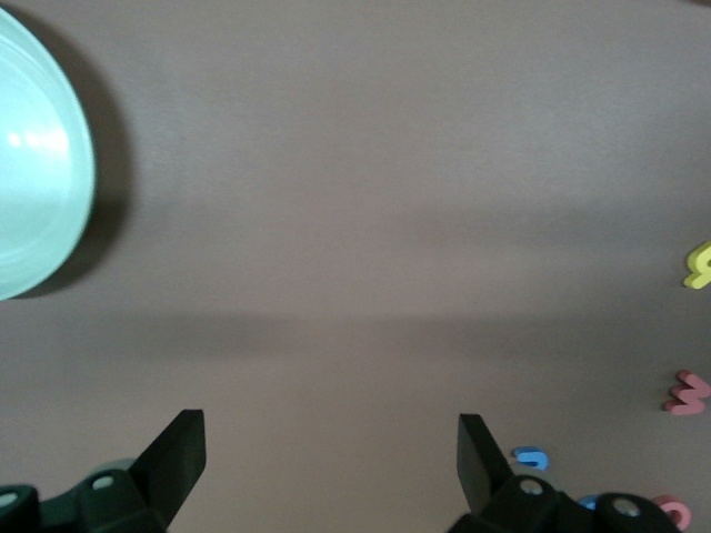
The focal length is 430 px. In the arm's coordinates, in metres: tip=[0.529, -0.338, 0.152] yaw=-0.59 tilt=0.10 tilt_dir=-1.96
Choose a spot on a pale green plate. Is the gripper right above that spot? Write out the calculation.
Pale green plate: pixel (46, 141)
Going straight down, the gripper lands at: (340, 314)
Offset right in the image ≈ -0.193 m
Offset up in the image ≈ 0.127 m
Image right, in the arm's axes = (cos(yaw), sin(yaw)) = (cos(-0.59), sin(-0.59)) = (0.831, -0.556)
Image up, in the arm's axes = (-sin(yaw), cos(yaw)) = (0.556, 0.831)
Move = offset right × image right + offset up × image up = -0.193 × (0.831, -0.556) + 0.127 × (0.556, 0.831) = (-0.090, 0.213) m
Target = tip + move = (0.529, -0.338) + (-0.090, 0.213) = (0.439, -0.125) m
Length of the move = √((-0.090)² + 0.213²) = 0.231 m
Lined up (within 0.02 m)? 0.231 ≥ 0.02, so no
